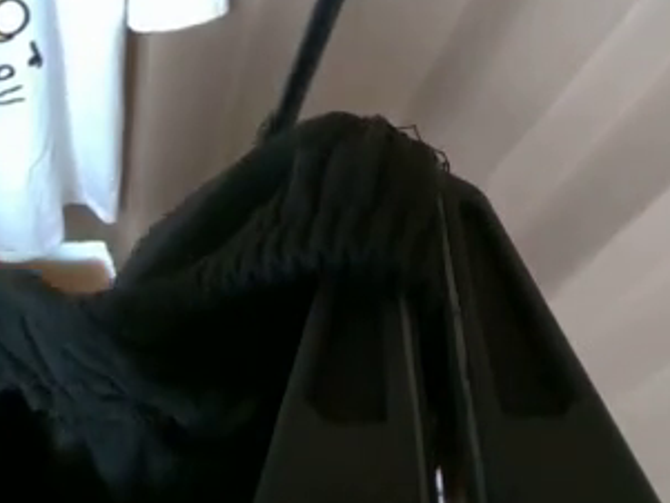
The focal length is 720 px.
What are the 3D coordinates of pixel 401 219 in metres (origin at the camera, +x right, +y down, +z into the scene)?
(0.009, -0.004, 0.098)

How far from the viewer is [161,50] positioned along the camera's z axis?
0.837 meters

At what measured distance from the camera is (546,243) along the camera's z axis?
869 mm

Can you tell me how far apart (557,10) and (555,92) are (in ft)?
0.268

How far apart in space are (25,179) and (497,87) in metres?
0.552

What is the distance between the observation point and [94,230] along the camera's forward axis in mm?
1293

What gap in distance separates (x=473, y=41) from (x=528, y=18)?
0.074m

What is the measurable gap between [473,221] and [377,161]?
1.7 centimetres

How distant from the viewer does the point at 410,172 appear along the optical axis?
106 mm

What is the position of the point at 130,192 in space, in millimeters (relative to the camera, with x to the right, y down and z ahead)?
(-297, -87, 1074)

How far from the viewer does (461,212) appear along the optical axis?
0.351ft

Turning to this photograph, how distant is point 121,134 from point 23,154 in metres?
0.132

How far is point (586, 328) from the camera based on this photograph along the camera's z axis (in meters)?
0.947

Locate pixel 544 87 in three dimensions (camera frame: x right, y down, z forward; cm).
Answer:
(20.4, -15.9, 69.2)

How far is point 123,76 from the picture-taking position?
2.743ft

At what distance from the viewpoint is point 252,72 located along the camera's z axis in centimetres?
89.6

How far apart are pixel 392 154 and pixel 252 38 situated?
79.3 cm

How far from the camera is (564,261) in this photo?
86.0cm
